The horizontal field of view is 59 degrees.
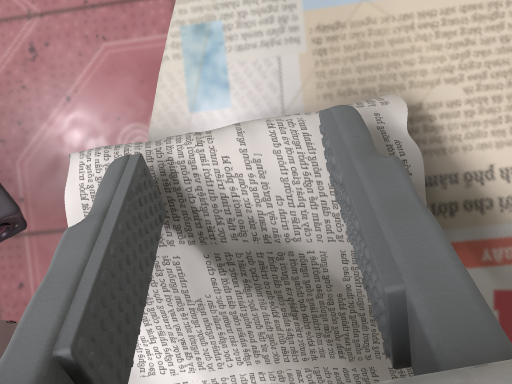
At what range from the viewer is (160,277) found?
0.16 meters

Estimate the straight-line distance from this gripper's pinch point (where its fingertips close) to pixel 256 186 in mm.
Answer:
14

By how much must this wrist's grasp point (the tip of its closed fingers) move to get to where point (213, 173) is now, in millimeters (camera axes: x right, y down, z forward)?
(-8, 8, 2)

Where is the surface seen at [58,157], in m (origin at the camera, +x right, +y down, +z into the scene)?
(-0.228, -0.040, 0.523)

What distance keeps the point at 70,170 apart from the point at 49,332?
0.09 metres

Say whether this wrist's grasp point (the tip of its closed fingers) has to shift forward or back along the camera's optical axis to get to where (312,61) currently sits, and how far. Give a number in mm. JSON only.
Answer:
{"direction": "forward", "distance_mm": 31}

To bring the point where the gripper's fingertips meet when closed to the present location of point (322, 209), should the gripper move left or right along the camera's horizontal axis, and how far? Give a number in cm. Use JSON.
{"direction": "right", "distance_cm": 2.8}

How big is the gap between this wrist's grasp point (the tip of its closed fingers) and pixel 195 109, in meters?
0.04

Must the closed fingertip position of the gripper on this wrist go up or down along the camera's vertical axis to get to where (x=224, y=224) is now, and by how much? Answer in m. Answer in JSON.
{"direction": "down", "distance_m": 0.025}

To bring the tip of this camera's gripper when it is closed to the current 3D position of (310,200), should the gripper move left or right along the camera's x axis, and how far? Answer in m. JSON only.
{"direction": "right", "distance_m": 0.024}

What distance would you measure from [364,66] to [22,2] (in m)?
0.50

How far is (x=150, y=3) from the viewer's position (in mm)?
507

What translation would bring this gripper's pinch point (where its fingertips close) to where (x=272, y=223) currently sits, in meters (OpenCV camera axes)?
(0.011, 0.024, 0.003)

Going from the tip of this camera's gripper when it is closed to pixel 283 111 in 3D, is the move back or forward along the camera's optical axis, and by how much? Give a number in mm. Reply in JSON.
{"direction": "forward", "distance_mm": 33}

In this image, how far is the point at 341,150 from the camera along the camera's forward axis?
4.26 inches

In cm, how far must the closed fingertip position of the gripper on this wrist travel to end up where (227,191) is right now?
1.4

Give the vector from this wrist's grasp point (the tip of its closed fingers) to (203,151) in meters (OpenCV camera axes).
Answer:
(-0.011, 0.001, 0.004)

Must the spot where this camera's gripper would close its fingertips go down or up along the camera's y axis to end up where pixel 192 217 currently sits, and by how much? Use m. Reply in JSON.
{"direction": "down", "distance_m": 0.022}

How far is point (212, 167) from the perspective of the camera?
0.484 ft

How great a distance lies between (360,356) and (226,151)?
0.09 m
